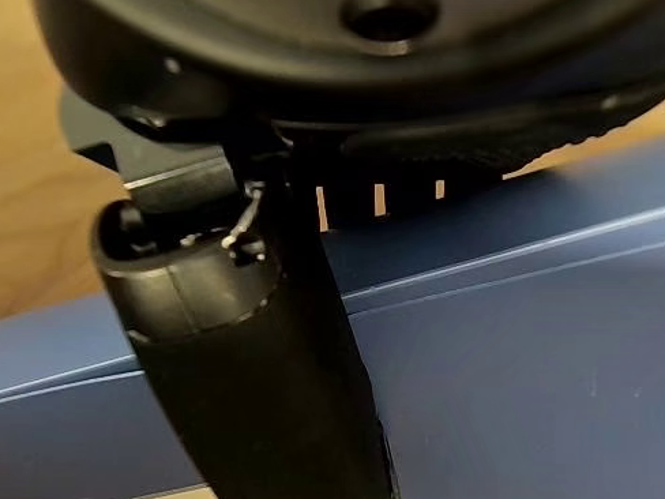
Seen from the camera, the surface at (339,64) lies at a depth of 5 centimetres.
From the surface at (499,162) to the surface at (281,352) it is 5 centimetres.
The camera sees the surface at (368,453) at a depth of 8 centimetres.
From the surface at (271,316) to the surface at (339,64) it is 3 centimetres.
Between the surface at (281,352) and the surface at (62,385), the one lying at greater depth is the surface at (62,385).
